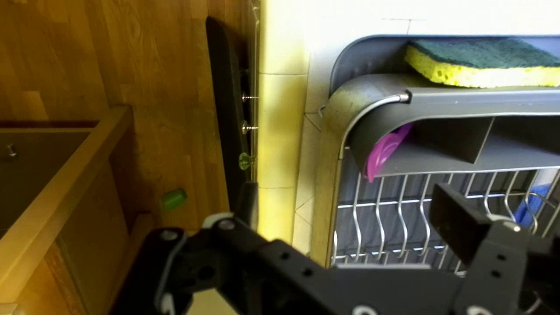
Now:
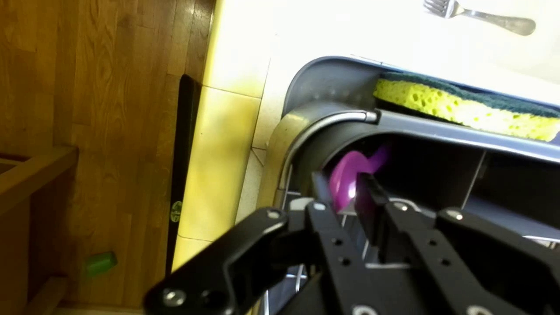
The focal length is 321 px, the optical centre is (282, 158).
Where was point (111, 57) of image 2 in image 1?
[136, 12]
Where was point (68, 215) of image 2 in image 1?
[138, 163]
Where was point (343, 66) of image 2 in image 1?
[377, 41]
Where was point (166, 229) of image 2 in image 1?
[221, 163]
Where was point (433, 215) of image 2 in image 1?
[456, 164]
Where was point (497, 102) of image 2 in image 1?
[510, 63]
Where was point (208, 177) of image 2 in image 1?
[275, 142]
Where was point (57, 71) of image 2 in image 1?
[93, 36]
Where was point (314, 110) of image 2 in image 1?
[358, 92]
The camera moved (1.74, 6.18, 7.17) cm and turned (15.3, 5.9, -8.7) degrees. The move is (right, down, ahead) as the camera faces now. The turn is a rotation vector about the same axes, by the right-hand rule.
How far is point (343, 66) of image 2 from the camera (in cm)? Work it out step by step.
Same point in image 1: (377, 41)
Lens distortion: small
With the camera's turn undone = (377, 41) rotated by (-15.3, -5.9, 8.7) degrees = (347, 145)
Shift in y = 145 − 66 = 79 px
Pixels from centre = 145 − 158 = -13 px
Depth = (focal length × move down − pixels from centre × move ahead) / shift = (321 × 6.18 − (-13) × 7.17) / 79 = (1983.78 − (-93.21)) / 79 = 2076.99 / 79 = 26.3 cm
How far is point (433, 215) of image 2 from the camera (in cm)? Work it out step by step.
Same point in image 1: (456, 164)
Lens distortion: small
With the camera's turn undone = (456, 164) rotated by (-15.3, -5.9, 8.7) degrees = (414, 274)
Shift in y = 274 − 215 = 59 px
Pixels from centre = 274 − 158 = 116 px
Depth = (focal length × move down − pixels from centre × move ahead) / shift = (321 × 6.18 − 116 × 7.17) / 59 = (1983.78 − 831.72) / 59 = 1152.06 / 59 = 19.5 cm
